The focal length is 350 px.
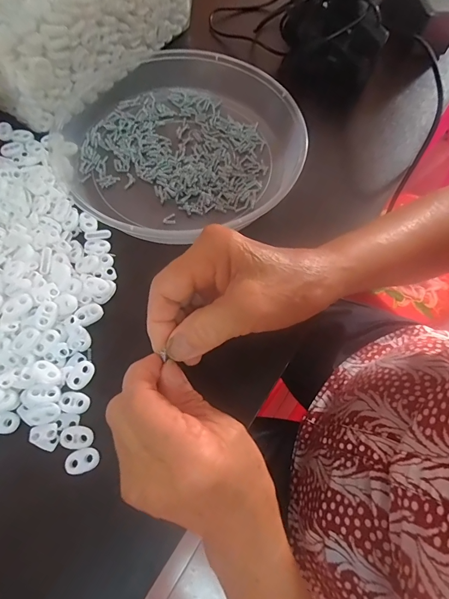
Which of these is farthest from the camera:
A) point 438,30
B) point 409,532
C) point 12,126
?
point 438,30

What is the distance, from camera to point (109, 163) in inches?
13.87

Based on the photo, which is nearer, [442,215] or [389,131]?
[442,215]

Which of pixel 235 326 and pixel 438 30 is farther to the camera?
pixel 438 30

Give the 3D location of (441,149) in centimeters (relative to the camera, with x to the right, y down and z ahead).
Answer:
(75.8, -52.5, 122.8)

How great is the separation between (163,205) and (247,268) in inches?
7.13

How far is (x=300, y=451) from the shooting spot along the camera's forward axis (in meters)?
0.41

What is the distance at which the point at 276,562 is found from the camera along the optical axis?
0.19m

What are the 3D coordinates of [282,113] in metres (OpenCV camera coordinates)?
(0.059, -0.192, 0.361)

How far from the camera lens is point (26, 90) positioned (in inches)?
12.50

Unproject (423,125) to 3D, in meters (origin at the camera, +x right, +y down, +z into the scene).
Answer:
(0.230, -0.201, 0.406)

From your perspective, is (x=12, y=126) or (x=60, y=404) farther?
(x=12, y=126)

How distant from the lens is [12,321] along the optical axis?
263 mm

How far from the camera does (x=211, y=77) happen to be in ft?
1.29

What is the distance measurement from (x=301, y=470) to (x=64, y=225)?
353mm

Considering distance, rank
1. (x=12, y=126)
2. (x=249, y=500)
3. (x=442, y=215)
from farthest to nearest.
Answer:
(x=12, y=126) → (x=442, y=215) → (x=249, y=500)

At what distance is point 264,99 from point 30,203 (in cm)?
25.7

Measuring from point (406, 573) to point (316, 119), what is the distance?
0.41 m

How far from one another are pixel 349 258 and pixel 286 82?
11.75 inches

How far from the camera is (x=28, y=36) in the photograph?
0.31m

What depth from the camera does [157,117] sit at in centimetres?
38.2

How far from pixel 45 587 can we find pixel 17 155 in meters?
0.39

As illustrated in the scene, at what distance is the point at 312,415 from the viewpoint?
421 millimetres
